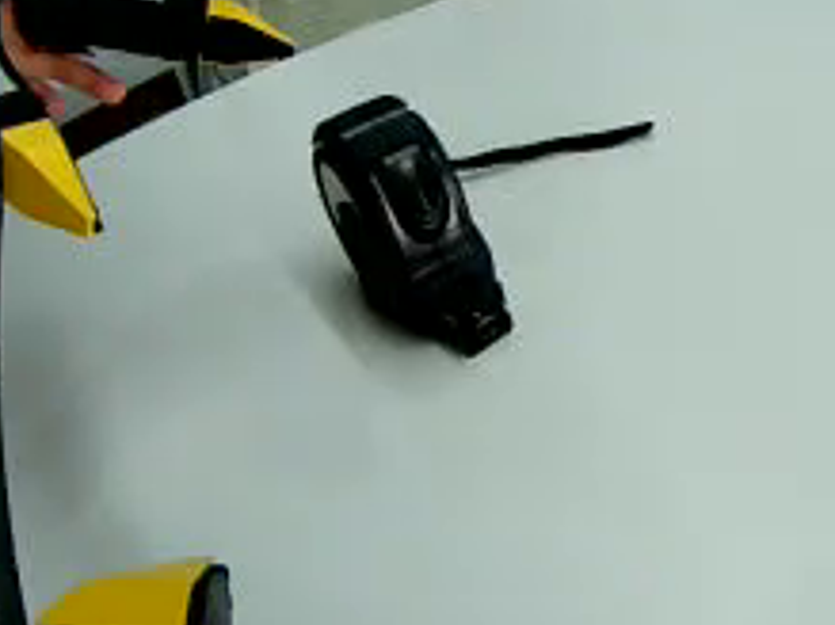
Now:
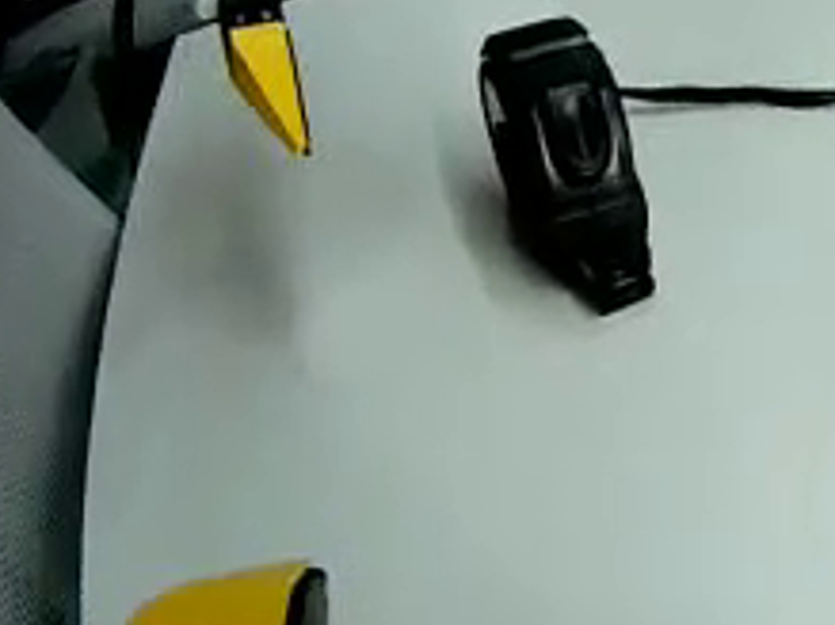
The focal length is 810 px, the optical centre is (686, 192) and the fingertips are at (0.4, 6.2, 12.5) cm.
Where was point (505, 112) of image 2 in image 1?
[346, 190]
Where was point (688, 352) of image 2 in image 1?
[557, 372]
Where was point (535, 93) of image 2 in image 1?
[371, 163]
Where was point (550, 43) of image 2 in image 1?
[375, 119]
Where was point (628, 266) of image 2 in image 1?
[485, 306]
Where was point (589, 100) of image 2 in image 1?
[421, 160]
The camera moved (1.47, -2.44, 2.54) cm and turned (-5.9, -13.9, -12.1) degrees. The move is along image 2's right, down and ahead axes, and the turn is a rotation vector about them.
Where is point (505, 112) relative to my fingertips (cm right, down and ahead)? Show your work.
In image 1: (346, 190)
Lens distortion: too large to triangulate
Estimated depth: about 29.3 cm
Right of the camera: about -6.7 cm
Down from the camera: about -3.0 cm
From the fingertips = (right, down, depth) - fingertips = (-6.7, -3.0, 29.3) - (0.4, 6.2, 12.5) = (-7.1, -9.2, 16.8) cm
Between the fingers? no
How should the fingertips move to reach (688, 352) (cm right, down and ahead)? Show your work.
In image 1: (557, 372)
Lens distortion: small
With the camera's turn undone = (557, 372) rotated by (5.9, 13.9, 12.1) degrees = (729, 275)
Disparity in y = 275 - 352 = -77 px
Pixels from centre = 275 - 192 = 83 px
Depth = (focal length * move down - pixels from centre * move ahead) / disparity = (810 * (-2.44) - 83 * 2.54) / (-77) = (-1976.4 - 210.82) / (-77) = -2187.22 / (-77) = 28.4 cm
Right of the camera = (x - centre x) * depth / focal length = (688 - 686) * 28.4 / 810 = 0.1 cm
Down from the camera = (y - centre y) * depth / focal length = (352 - 192) * 28.4 / 810 = 5.6 cm
From the fingertips = (right, down, depth) - fingertips = (0.1, 5.6, 28.4) - (0.4, 6.2, 12.5) = (-0.3, -0.6, 15.9) cm
Between the fingers? no
